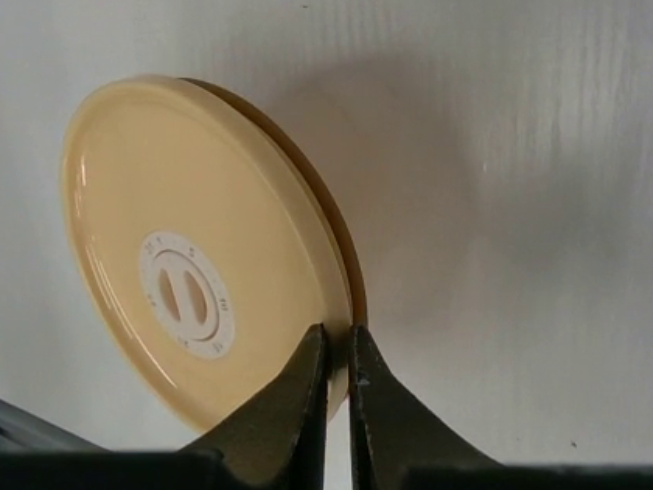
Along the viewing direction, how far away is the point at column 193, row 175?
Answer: roughly 15.4 centimetres
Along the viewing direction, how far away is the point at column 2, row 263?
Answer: roughly 35.4 centimetres
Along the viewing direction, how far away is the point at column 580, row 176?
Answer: roughly 16.4 centimetres
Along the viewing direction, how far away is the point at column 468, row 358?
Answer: roughly 20.0 centimetres
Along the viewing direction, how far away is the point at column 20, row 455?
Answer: roughly 3.5 centimetres
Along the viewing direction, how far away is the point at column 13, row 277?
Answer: roughly 35.1 centimetres
